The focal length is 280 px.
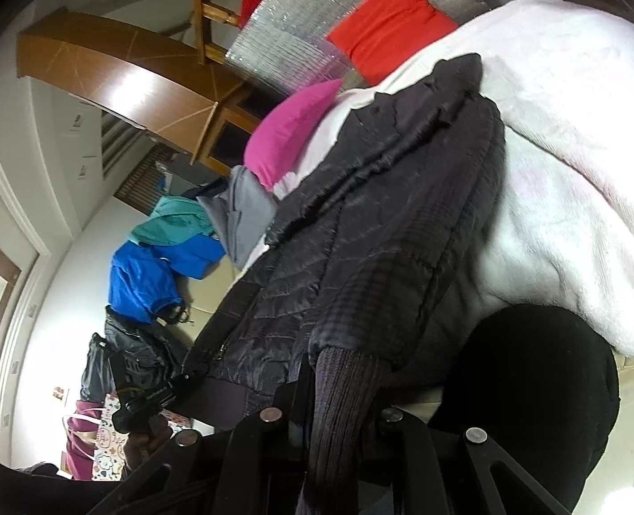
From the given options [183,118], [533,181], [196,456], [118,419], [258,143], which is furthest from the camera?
[183,118]

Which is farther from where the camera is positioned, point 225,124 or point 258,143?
point 225,124

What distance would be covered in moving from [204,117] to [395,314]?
132.8cm

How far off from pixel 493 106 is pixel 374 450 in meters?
0.27

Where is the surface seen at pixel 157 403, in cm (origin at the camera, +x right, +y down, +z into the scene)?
(-23.8, 20.8, 31.3)

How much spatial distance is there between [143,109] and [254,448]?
5.157ft

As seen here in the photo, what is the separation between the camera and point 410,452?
56 millimetres

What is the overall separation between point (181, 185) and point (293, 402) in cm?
444.6

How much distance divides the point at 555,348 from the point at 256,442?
0.497 ft

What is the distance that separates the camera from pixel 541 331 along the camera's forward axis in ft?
0.37

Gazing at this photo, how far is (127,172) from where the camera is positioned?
3.60 meters

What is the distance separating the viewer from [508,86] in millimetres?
227

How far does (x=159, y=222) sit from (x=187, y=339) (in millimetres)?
538

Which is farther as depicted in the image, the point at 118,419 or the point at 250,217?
the point at 250,217

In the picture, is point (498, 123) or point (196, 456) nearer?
point (196, 456)

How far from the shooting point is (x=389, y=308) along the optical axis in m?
0.10

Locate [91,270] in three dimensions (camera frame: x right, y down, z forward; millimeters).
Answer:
(-3186, 84, 2908)

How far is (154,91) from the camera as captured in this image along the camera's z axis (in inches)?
38.14

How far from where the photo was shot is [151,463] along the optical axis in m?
0.05

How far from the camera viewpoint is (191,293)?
88.2cm

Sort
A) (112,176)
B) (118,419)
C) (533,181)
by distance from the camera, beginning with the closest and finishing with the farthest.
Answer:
(533,181)
(118,419)
(112,176)

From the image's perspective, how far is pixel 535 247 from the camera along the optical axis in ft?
0.46

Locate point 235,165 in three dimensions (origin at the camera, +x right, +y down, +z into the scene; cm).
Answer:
(-42.5, -48.5, 133.8)
